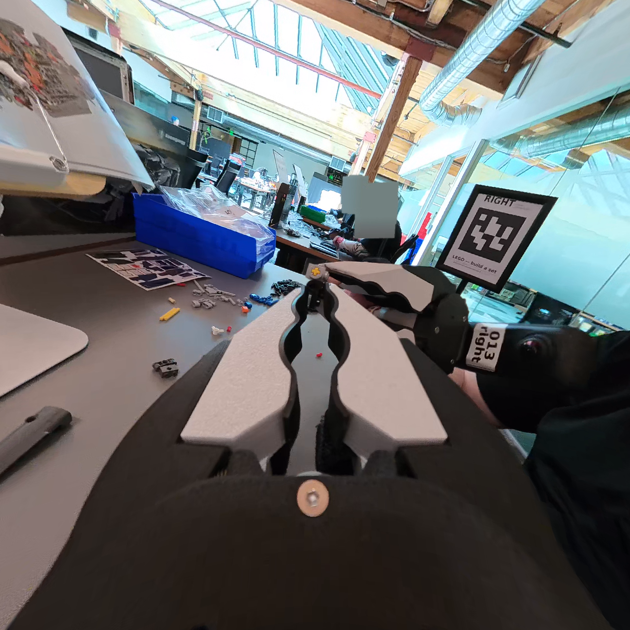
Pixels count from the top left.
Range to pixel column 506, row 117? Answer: 10.5 feet
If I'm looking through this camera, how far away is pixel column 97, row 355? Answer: 0.9 feet
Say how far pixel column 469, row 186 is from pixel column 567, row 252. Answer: 5.3 feet
